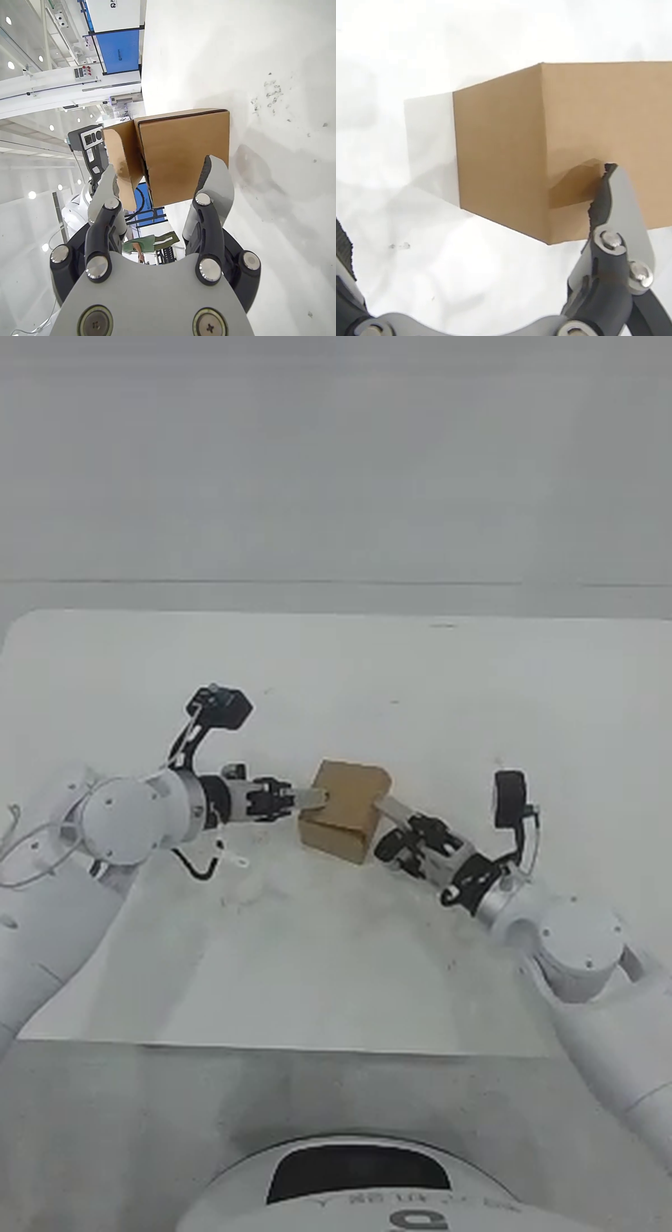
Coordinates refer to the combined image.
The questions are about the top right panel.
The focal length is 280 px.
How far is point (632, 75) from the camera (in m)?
0.119
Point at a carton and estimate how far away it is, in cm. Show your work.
Position in the image: (602, 126)
Edges: (573, 63), (576, 240)
Size in pixels = sqrt((576 - 573)**2 + (240 - 63)**2) = 177 px
Real size ~ 8.0 cm
Depth = focal length * real size / size in pixels = 280 * 8.0 / 177 = 12.7 cm
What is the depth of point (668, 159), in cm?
12.9
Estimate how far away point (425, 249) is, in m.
0.181
